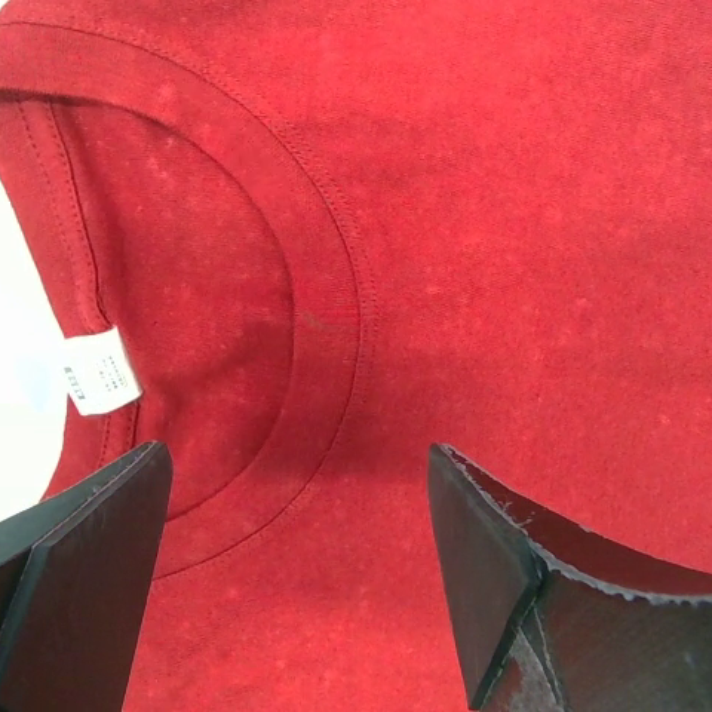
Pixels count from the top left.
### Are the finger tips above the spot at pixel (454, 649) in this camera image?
yes

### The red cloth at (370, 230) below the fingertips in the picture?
no

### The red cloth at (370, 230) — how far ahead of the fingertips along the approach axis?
65 millimetres

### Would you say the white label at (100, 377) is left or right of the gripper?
left

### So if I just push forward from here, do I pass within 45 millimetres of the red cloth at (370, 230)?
yes

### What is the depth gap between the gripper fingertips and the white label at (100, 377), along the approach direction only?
38 millimetres

